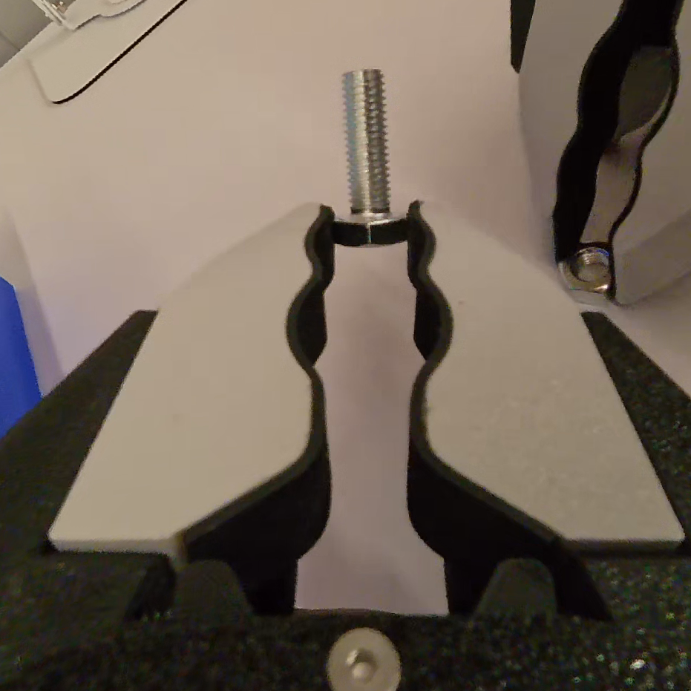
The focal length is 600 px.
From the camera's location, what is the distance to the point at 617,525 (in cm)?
6.8

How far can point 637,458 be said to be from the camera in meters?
0.07

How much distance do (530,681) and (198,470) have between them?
0.134 ft

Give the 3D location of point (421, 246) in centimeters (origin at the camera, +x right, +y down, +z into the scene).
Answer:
(1.5, -2.0, 11.2)

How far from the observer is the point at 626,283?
0.15 m

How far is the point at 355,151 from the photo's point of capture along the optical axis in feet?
0.40

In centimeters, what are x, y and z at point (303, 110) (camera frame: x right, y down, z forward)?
(-1.9, -11.5, 27.5)

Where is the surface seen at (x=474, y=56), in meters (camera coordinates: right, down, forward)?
(0.055, -0.123, 0.234)

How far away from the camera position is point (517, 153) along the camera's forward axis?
202mm

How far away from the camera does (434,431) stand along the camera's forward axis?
0.08 metres

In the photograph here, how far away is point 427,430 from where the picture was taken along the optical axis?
80 millimetres

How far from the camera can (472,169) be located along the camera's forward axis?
0.681 ft

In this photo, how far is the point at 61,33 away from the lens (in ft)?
1.59
